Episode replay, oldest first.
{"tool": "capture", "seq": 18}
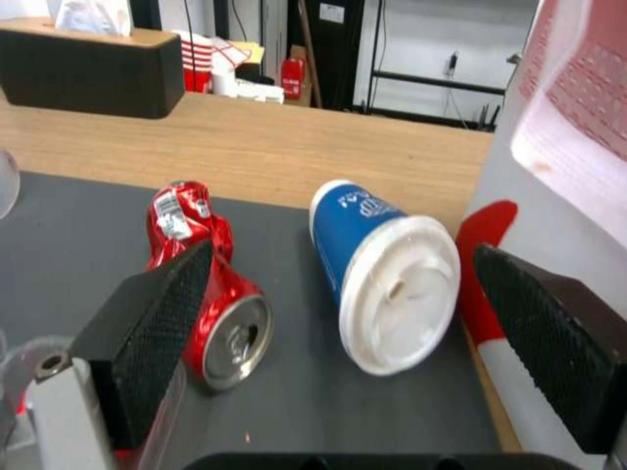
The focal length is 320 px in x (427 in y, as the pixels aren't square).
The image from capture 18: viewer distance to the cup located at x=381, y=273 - 0.188 meters
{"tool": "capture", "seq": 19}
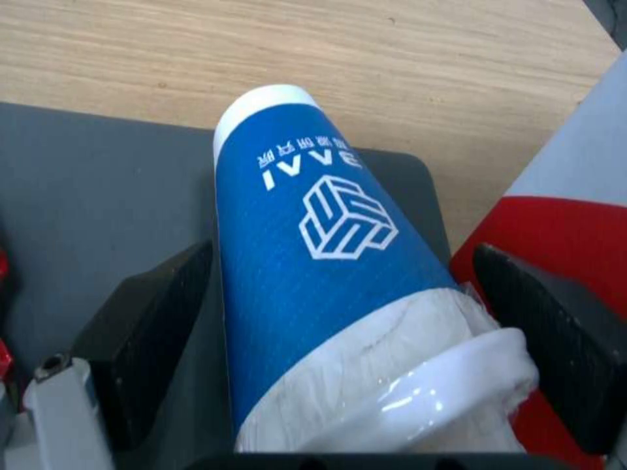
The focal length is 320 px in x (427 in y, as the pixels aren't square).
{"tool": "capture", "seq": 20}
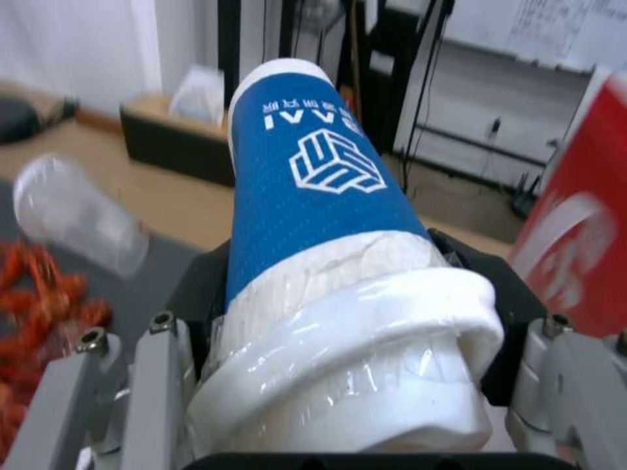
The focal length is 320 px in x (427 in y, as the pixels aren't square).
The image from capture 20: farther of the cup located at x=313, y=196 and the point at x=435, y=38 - the point at x=435, y=38
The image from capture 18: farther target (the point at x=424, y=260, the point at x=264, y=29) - the point at x=264, y=29
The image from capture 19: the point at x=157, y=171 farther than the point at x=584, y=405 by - 0.096 meters
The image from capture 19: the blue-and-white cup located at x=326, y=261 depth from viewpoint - 0.078 meters
